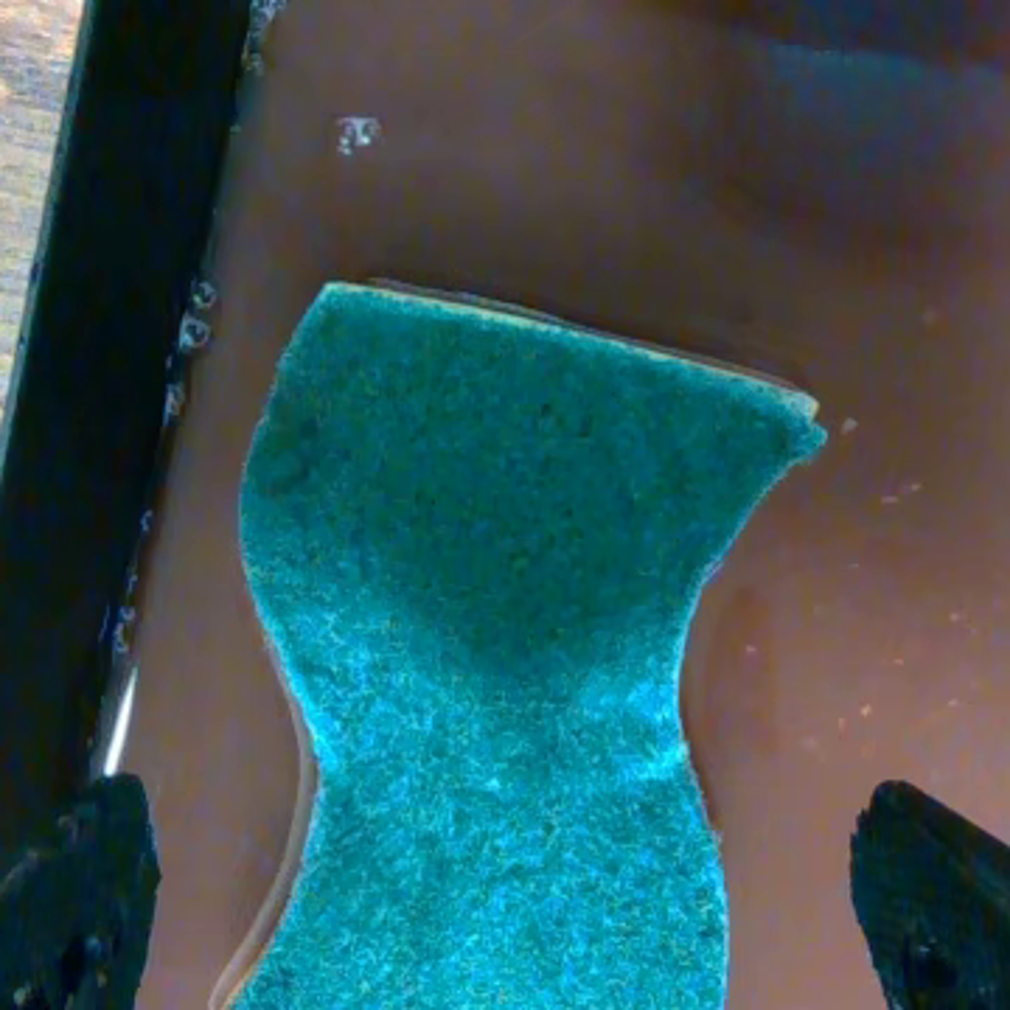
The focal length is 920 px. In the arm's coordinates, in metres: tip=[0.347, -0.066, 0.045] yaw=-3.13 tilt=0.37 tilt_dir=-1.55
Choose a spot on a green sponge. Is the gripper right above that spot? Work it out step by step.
Green sponge: pixel (509, 475)
Spot straight below the gripper: (501, 734)
Error right in the picture ~ 0.000 m
Error up in the picture ~ 0.036 m
Picture right, in the arm's axes = (cos(yaw), sin(yaw)) = (cos(-3.13), sin(-3.13)) = (-1.000, -0.012)
Picture up, in the arm's axes = (-sin(yaw), cos(yaw)) = (0.012, -1.000)
Move = error right * picture right + error up * picture up = 0.000 * (-1.000, -0.012) + 0.036 * (0.012, -1.000) = (0.000, -0.036) m
New position = tip + move = (0.347, -0.066) + (0.000, -0.036) = (0.347, -0.102) m
Length of the move = sqrt(0.000**2 + (-0.036)**2) = 0.036 m
Lined up (within 0.02 m)? 0.036 >= 0.02, so no
